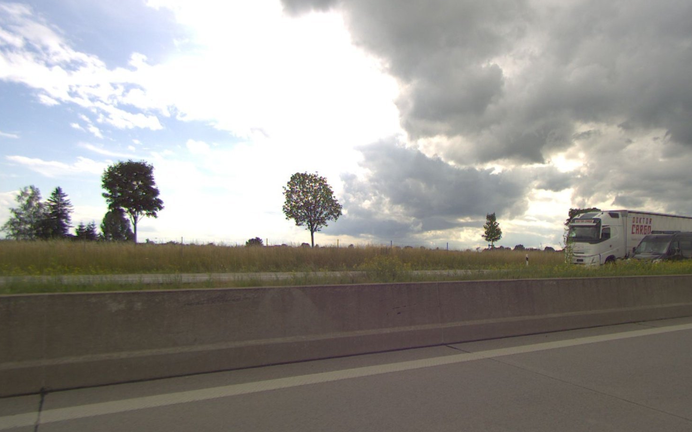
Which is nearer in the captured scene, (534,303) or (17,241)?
(534,303)

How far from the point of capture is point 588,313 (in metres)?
8.69

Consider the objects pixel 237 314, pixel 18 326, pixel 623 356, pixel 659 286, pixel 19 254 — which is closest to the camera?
pixel 18 326

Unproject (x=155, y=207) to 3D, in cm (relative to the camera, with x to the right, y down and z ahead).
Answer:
(-1403, -61, 3477)

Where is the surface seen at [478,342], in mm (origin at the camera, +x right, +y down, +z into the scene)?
(1956, 1803, 6742)

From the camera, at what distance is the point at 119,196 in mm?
33420

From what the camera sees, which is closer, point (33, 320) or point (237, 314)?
point (33, 320)

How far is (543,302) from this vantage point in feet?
26.7

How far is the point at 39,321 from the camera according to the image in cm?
457

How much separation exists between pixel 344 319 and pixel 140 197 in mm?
30841

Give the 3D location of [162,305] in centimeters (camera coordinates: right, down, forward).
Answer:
(-202, 95, 514)

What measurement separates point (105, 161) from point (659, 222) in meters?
39.5

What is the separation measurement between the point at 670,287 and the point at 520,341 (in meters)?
6.00

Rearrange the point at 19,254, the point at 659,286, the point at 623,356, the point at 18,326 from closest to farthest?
the point at 18,326 → the point at 623,356 → the point at 659,286 → the point at 19,254

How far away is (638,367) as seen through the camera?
5.54m

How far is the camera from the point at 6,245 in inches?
976

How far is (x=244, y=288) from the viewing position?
5602mm

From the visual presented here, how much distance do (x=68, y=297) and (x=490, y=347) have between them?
522 cm

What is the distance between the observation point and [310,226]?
135 feet

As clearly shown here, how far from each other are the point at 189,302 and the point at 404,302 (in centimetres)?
300

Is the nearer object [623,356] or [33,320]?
[33,320]

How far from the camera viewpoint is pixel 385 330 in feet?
21.0

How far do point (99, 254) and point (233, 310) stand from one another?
75.6 ft
